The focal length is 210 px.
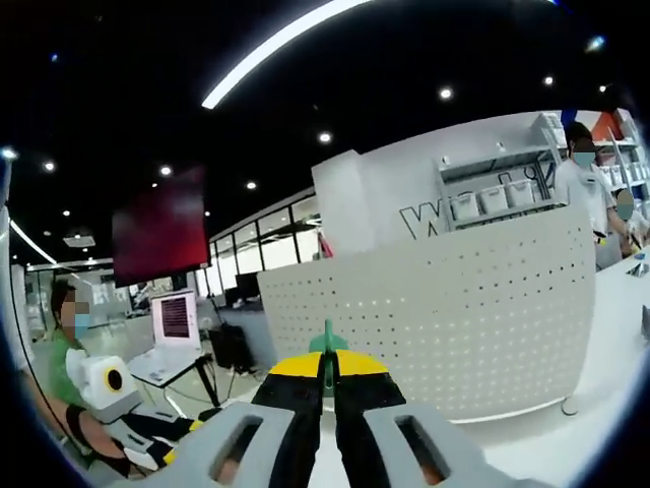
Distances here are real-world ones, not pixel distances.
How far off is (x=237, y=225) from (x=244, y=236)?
0.411 m

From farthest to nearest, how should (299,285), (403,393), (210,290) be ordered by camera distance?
(210,290) → (299,285) → (403,393)

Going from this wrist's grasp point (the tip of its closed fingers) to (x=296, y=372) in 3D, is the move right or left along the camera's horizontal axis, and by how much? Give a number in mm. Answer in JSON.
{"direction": "left", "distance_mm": 25}

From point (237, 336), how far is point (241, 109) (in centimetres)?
281.9

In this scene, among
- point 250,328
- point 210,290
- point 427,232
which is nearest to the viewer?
point 250,328

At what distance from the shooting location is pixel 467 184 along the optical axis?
2152 mm

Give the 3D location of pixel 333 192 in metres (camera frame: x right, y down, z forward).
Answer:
(0.068, -0.805, 2.871)

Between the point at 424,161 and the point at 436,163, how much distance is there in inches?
28.65

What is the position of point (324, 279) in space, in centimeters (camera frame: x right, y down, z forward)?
(-0.8, 5.3, 40.8)

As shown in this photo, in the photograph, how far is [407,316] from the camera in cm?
32.5

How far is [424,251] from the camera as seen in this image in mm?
307

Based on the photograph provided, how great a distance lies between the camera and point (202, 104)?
1.206 metres

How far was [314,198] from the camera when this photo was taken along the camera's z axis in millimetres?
3874

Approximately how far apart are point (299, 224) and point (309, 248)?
52.8 centimetres

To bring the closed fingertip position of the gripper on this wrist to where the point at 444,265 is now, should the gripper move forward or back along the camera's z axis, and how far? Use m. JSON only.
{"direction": "forward", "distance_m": 0.163}

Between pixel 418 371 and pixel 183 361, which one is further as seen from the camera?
pixel 183 361

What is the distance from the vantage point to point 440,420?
0.046 meters

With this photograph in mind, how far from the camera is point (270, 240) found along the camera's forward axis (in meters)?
4.518

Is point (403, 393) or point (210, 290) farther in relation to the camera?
point (210, 290)

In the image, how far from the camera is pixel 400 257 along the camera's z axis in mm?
328

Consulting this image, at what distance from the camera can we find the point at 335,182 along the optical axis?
9.372ft

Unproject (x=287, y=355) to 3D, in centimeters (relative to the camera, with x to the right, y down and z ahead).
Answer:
(-10.2, 25.9, 48.5)

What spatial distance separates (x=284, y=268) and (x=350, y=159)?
8.680 feet

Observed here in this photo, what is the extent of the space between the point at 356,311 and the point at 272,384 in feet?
1.053

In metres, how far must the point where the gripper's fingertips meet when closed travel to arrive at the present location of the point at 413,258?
0.228

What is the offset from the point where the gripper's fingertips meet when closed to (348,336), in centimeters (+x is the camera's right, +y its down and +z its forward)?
(2.7, 10.6, 26.0)
